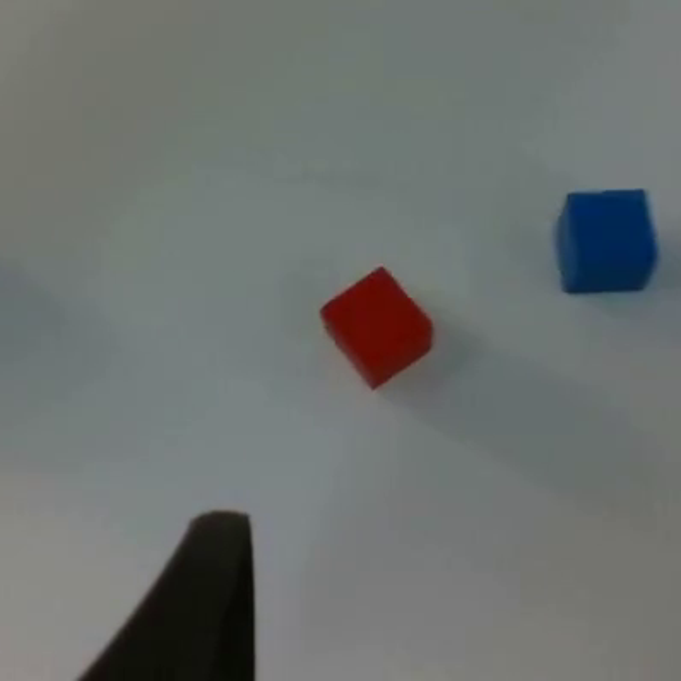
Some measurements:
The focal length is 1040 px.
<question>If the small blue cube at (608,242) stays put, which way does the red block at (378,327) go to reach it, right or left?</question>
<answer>right</answer>
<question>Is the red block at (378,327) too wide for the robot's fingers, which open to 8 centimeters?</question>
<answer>nope</answer>
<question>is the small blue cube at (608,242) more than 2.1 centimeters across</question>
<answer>yep</answer>
